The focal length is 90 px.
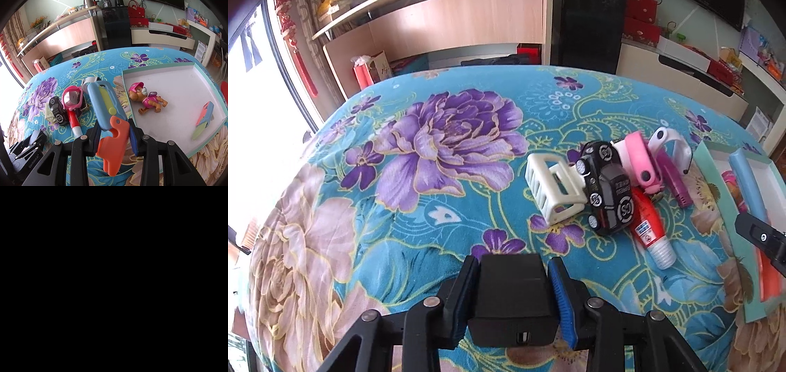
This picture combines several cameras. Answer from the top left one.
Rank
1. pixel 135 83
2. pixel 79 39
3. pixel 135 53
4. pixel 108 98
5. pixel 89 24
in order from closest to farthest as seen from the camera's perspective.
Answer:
pixel 108 98, pixel 135 83, pixel 135 53, pixel 89 24, pixel 79 39

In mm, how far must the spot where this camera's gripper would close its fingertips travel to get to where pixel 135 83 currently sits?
92

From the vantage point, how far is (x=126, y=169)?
0.115 metres

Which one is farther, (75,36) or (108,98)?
(75,36)

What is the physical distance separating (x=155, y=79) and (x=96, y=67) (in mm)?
197

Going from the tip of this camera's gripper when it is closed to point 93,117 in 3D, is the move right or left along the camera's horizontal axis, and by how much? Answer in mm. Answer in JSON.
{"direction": "left", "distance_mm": 46}

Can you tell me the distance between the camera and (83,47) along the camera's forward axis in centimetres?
136.7

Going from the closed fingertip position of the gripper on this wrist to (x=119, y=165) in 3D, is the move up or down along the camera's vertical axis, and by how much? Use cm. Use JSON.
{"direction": "down", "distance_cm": 4.6}

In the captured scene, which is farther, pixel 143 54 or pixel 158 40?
pixel 158 40

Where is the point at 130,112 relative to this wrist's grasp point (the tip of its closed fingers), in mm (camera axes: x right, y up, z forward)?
(35, 6, 52)

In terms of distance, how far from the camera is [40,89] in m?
0.293

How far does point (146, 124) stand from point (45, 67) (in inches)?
62.40

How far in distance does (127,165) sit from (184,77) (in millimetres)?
286

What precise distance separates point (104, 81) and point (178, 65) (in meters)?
0.252

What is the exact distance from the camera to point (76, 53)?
1.099 m

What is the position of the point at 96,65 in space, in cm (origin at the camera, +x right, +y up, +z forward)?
(-6.0, 11.6, 29.1)

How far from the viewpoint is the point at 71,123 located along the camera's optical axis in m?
0.167

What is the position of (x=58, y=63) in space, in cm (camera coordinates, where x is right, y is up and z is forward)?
(-105.4, 67.5, 134.1)

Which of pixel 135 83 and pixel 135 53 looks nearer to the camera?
pixel 135 83

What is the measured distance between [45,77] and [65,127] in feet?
1.097

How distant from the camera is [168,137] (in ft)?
0.435

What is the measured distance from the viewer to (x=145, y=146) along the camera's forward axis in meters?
0.068

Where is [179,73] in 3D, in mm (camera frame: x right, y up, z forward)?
(212, 82, 217)

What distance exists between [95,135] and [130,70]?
184 mm

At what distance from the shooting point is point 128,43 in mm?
1051

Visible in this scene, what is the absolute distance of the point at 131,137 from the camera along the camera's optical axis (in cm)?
9.1

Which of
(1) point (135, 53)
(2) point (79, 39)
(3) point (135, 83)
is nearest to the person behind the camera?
(3) point (135, 83)
